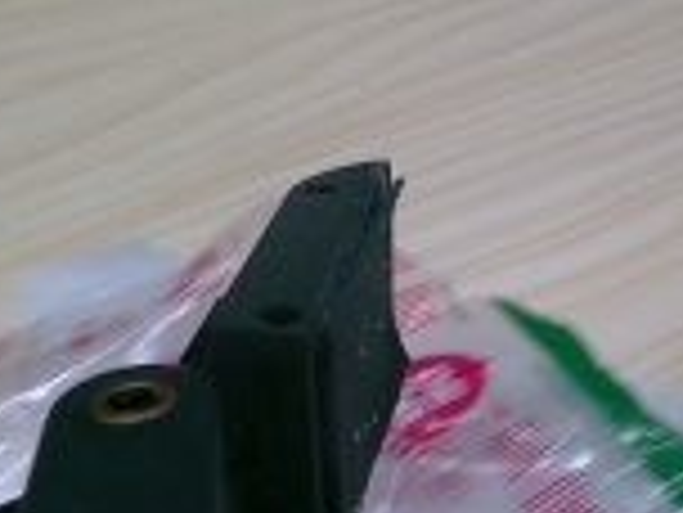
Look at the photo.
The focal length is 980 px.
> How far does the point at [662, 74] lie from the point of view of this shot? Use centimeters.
30.7 centimetres
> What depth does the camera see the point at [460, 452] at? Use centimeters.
16.7 centimetres
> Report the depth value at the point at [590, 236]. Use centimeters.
26.0 centimetres
